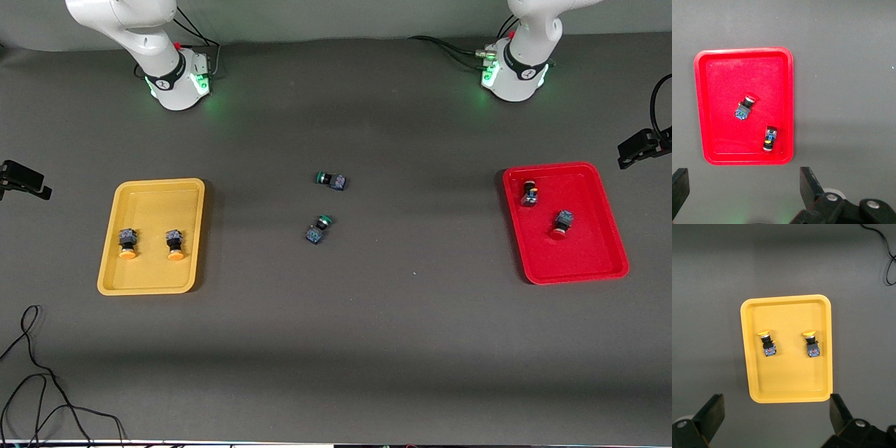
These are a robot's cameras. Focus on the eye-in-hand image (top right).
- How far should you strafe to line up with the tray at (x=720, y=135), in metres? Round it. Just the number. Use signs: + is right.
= -0.10
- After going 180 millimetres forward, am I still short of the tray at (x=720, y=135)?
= Yes
